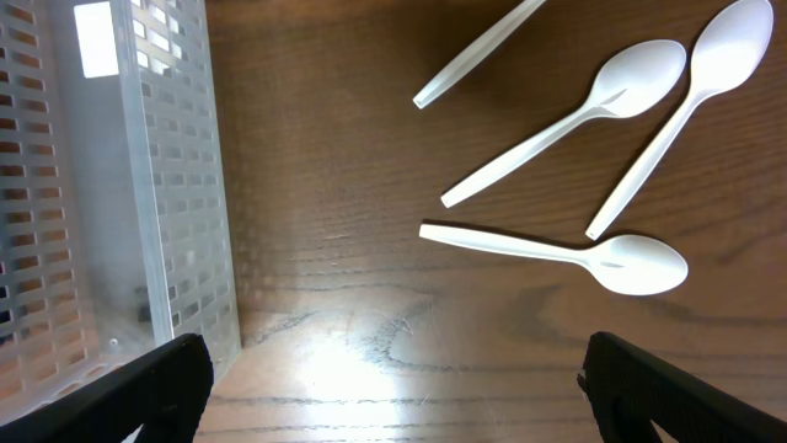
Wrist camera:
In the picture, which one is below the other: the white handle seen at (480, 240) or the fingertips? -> The fingertips appear below the white handle seen at (480, 240) in the picture.
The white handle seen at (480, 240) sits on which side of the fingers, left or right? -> To center on the white handle seen at (480, 240), the arm must translate right.
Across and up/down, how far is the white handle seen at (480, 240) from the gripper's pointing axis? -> To line the gripper up with the white handle seen at (480, 240) in its own frame, it should move 5.6 centimeters to the right and 4.5 centimeters down.
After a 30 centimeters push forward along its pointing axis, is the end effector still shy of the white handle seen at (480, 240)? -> no
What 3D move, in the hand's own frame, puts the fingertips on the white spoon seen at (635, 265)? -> The hand-frame displacement from the fingertips to the white spoon seen at (635, 265) is 15.0 centimeters to the right, 5.6 centimeters down and 14.0 centimeters forward.
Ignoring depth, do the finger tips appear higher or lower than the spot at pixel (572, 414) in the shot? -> In the shot, the finger tips appear higher than the spot at pixel (572, 414).
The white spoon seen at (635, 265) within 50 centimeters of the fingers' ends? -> yes
